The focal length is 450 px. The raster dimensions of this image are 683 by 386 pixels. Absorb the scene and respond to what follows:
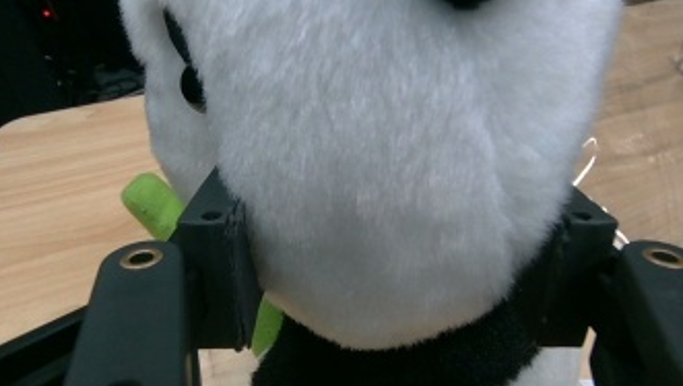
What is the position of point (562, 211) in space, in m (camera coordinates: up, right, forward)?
(-0.003, 0.041, 0.082)

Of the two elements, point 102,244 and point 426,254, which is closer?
point 426,254

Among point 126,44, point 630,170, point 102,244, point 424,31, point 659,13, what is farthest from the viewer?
point 126,44

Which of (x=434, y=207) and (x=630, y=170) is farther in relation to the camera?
(x=630, y=170)

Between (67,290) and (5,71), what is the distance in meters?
1.276

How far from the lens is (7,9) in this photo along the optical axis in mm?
1156

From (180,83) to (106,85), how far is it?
6.157ft

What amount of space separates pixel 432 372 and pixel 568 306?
3.2cm

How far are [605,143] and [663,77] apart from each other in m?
0.148

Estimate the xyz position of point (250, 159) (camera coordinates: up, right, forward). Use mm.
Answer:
(6, -17, 83)

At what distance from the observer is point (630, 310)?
0.067 meters

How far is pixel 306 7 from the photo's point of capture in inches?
2.87

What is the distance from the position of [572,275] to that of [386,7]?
0.058 m

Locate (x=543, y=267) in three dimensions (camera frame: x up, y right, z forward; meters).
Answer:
(-0.014, 0.038, 0.084)

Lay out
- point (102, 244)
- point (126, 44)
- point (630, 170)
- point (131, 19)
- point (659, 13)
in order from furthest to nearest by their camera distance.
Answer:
point (126, 44) → point (659, 13) → point (630, 170) → point (102, 244) → point (131, 19)

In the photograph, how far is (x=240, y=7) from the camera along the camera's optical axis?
0.076 metres

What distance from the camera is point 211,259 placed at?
7.8cm

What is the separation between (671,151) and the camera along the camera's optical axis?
0.330 m

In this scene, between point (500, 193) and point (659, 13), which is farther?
point (659, 13)

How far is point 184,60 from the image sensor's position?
0.329 feet

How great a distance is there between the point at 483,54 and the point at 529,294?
48mm

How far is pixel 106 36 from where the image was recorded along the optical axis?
1.704m

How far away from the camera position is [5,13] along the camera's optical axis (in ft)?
3.799
